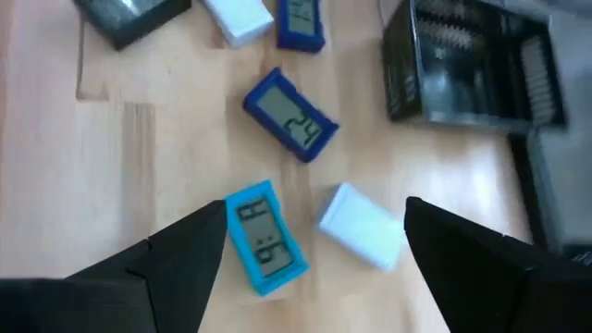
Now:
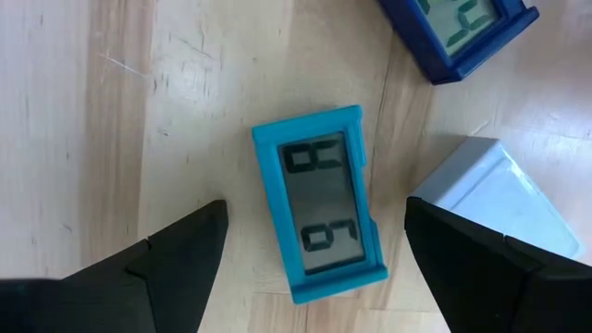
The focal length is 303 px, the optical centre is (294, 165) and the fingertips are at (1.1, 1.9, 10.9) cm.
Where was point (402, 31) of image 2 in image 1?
[283, 142]
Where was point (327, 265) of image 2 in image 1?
[274, 271]
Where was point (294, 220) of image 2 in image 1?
[250, 247]
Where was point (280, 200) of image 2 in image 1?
[240, 237]
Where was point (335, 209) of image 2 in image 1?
[270, 237]
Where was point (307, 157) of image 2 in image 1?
[249, 211]
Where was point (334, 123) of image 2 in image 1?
[260, 190]
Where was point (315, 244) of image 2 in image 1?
[264, 259]
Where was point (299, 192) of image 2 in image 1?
[249, 231]
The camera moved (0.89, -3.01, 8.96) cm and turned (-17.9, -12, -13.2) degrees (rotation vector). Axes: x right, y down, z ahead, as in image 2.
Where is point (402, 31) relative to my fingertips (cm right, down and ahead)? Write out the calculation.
In image 1: (283, 142)
Lens distortion: small
With the camera's turn undone = (283, 142) rotated by (17.9, 12, 13.2) degrees = (366, 46)
Parallax in x = 366 - 402 = -36 px
Pixels from centre = 366 - 294 = 72 px
Depth = (focal length * move right - pixels from centre * move ahead) / parallax = (303 * 0.89 - 72 * 8.96) / (-36) = (269.67 - 645.12) / (-36) = -375.45 / (-36) = 10.4 cm
Right of the camera = (x - centre x) * depth / focal length = (402 - 294) * 10.4 / 303 = 3.7 cm
Down from the camera = (y - centre y) * depth / focal length = (31 - 165) * 10.4 / 303 = -4.6 cm
From the fingertips = (right, down, depth) - fingertips = (3.7, -4.6, 10.4) - (1.1, 1.9, 10.9) = (2.6, -6.5, -0.5) cm
Between the fingers? no
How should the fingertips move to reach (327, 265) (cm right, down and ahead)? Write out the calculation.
In image 1: (274, 271)
Lens distortion: small
With the camera's turn undone = (274, 271) rotated by (17.9, 12, 13.2) degrees = (325, 173)
Parallax in y = 173 - 265 = -92 px
Pixels from centre = 173 - 165 = 8 px
Depth = (focal length * move down - pixels from centre * move ahead) / parallax = (303 * (-3.01) - 8 * 8.96) / (-92) = (-912.03 - 71.68) / (-92) = -983.71 / (-92) = 10.7 cm
Right of the camera = (x - centre x) * depth / focal length = (327 - 294) * 10.7 / 303 = 1.2 cm
Down from the camera = (y - centre y) * depth / focal length = (265 - 165) * 10.7 / 303 = 3.5 cm
From the fingertips = (right, down, depth) - fingertips = (1.2, 3.5, 10.7) - (1.1, 1.9, 10.9) = (0.1, 1.6, -0.2) cm
Between the fingers? maybe
